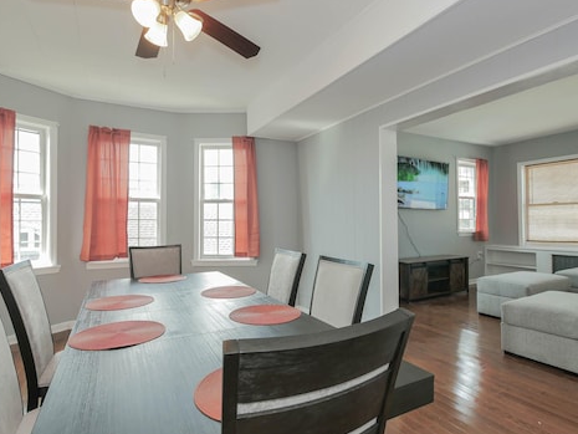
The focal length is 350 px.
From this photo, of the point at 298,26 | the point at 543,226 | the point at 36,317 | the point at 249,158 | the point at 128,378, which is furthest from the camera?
the point at 543,226

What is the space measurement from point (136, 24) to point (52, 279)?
2807 millimetres

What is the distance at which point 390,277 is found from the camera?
133 inches

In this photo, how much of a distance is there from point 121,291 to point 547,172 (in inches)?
260

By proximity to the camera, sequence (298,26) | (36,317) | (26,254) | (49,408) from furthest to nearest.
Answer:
1. (26,254)
2. (298,26)
3. (36,317)
4. (49,408)

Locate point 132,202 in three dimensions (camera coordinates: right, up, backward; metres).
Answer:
(-1.92, 0.18, -4.38)

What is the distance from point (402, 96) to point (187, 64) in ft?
6.45

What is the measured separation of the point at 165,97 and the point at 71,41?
130 cm

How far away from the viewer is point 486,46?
2.22 metres

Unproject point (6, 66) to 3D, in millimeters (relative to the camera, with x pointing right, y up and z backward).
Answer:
(-2595, 1386, -3324)

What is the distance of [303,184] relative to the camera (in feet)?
15.7

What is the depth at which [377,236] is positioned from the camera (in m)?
3.41

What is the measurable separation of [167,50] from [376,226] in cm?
245

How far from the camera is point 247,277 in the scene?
4663 mm

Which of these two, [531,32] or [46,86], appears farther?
[46,86]

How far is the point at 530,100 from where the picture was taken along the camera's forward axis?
4041 mm

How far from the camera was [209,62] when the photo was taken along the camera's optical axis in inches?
127

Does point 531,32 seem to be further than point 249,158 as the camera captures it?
No

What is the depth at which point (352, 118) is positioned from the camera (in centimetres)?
376

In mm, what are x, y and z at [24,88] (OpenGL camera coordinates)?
(-2676, 1296, -3646)

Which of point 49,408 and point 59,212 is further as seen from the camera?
point 59,212

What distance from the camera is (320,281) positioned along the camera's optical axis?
6.80 ft

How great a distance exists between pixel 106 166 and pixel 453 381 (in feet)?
13.4
